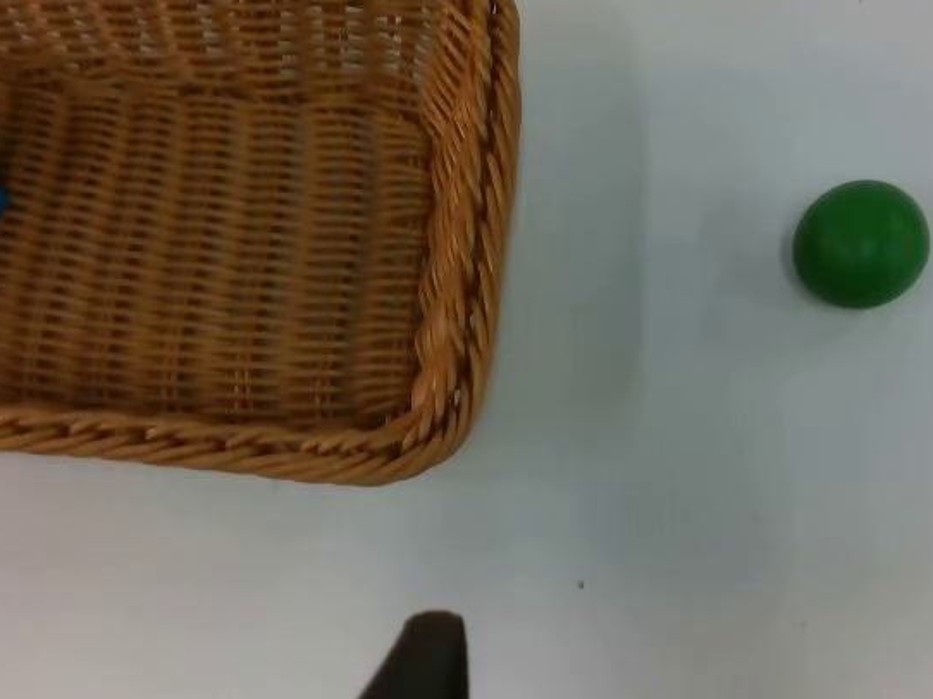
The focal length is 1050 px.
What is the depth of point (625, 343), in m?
0.376
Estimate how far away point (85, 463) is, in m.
0.371
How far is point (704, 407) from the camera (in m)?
0.367
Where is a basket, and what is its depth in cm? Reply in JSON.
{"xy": [236, 272], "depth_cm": 37.5}
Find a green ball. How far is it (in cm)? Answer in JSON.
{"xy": [861, 241], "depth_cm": 34.3}
